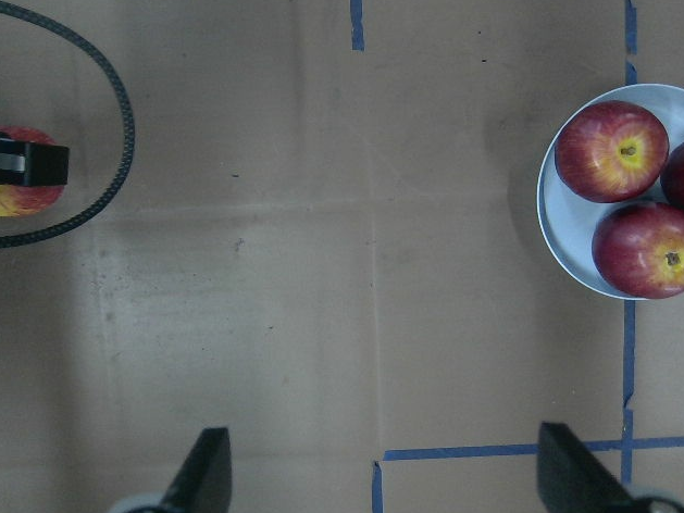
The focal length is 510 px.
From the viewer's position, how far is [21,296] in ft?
1.51

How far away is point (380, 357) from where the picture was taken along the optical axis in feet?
1.53

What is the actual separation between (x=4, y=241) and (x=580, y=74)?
0.53 meters

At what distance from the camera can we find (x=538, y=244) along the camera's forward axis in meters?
0.45

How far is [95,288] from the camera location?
460 mm

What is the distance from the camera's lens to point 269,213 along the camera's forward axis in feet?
1.48

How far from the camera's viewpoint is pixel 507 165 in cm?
44.4

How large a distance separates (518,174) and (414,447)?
0.27 meters

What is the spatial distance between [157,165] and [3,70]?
0.15m

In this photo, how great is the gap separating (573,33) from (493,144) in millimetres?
114

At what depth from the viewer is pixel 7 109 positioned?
441 mm

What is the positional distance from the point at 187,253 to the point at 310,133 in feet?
0.51

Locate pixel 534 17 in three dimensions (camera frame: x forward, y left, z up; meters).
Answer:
(0.428, -0.164, 0.203)

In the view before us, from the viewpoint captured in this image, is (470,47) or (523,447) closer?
(470,47)

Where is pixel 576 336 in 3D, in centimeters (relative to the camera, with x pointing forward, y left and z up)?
(46.2, -21.5, -7.3)

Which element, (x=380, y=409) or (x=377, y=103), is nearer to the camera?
(x=377, y=103)

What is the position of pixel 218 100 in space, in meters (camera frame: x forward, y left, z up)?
(0.439, 0.108, 0.136)

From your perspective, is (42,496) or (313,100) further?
(42,496)

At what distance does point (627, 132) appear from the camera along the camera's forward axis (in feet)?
1.22

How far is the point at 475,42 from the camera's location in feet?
1.42

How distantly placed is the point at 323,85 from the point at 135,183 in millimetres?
187
